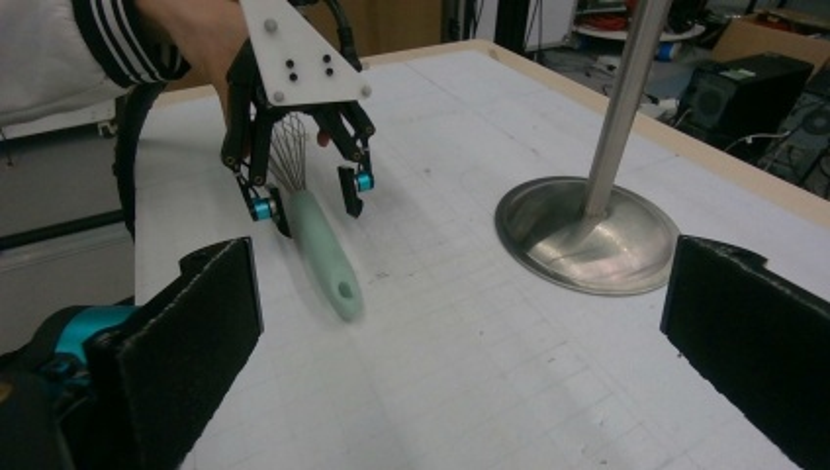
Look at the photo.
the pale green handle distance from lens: 31 centimeters
